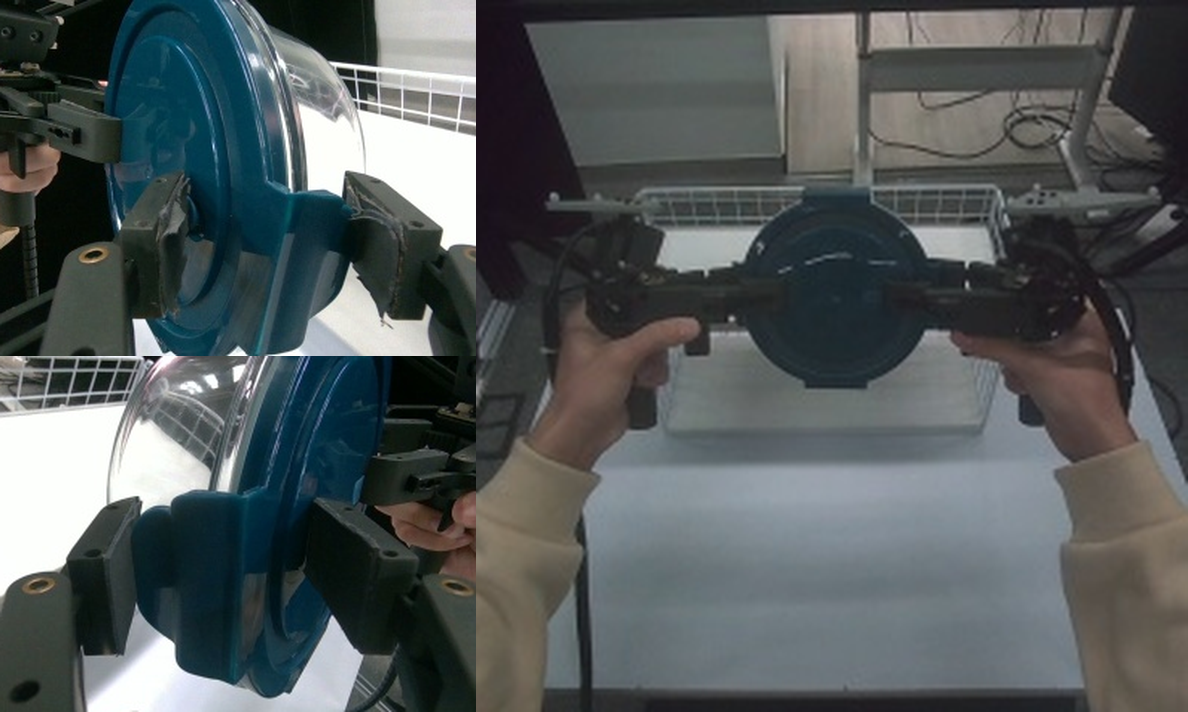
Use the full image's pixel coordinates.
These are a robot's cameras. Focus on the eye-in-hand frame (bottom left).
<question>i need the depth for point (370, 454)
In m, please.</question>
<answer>I'd estimate 0.175 meters.</answer>
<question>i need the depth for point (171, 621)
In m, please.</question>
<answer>I'd estimate 0.109 meters.</answer>
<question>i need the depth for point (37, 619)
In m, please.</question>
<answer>I'd estimate 0.063 meters.</answer>
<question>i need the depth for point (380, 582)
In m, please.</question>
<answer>I'd estimate 0.085 meters.</answer>
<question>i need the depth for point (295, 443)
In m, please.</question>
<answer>I'd estimate 0.097 meters.</answer>
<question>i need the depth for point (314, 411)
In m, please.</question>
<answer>I'd estimate 0.099 meters.</answer>
